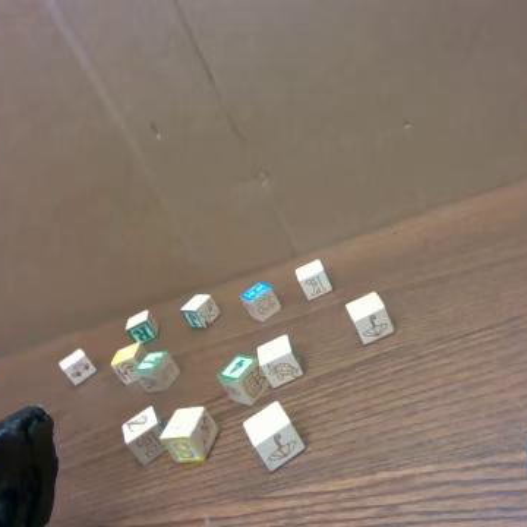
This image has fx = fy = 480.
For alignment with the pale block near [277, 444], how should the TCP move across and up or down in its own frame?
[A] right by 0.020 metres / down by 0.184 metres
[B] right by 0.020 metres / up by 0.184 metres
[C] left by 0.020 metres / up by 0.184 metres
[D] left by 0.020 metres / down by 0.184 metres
[D]
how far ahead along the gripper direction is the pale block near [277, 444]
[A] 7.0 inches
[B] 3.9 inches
[A]
